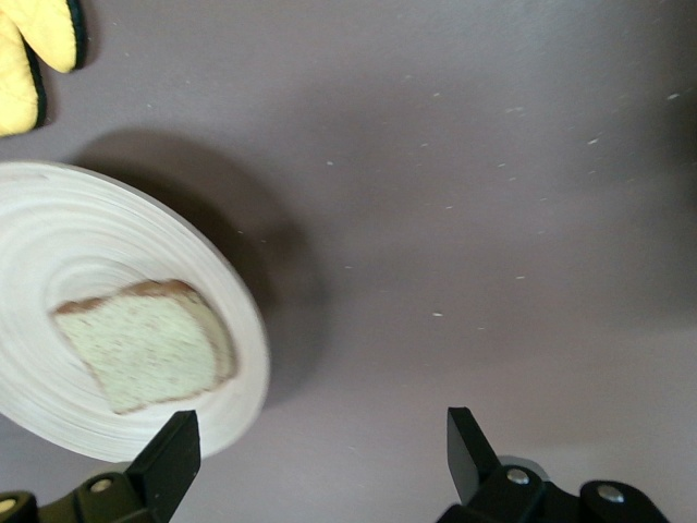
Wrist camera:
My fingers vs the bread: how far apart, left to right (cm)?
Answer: Left: 15.9 cm
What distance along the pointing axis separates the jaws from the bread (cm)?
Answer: 20.0 cm
